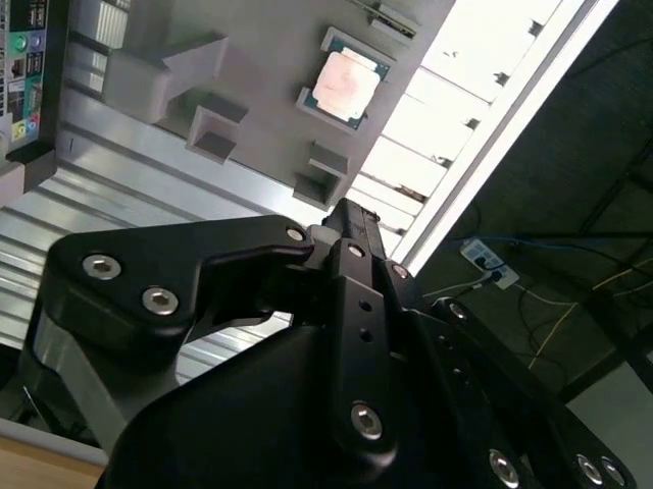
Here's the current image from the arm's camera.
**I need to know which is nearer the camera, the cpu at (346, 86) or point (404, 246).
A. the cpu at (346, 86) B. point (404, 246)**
A

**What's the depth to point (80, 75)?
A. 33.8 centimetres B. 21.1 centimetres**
A

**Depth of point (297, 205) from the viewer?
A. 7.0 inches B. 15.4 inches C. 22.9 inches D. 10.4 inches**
B

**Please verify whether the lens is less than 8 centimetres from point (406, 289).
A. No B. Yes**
A

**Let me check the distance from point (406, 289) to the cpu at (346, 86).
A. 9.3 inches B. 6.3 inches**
A

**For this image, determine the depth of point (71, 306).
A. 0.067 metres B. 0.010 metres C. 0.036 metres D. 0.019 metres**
A

